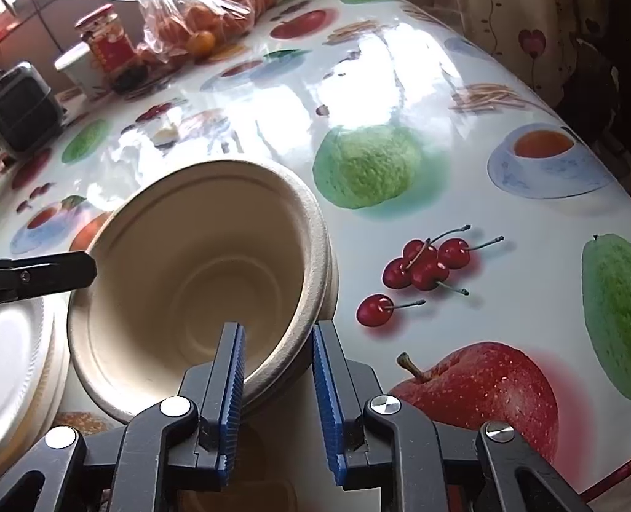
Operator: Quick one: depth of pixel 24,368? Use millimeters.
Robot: Around 205 millimeters.
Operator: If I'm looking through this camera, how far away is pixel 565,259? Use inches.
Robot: Around 6.6 inches.
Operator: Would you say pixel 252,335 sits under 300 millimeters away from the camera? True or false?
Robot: True.
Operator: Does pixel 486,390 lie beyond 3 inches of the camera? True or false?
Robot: True.
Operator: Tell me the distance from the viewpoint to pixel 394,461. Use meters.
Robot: Around 0.066 meters.
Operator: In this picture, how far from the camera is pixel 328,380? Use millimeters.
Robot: Around 92 millimeters.
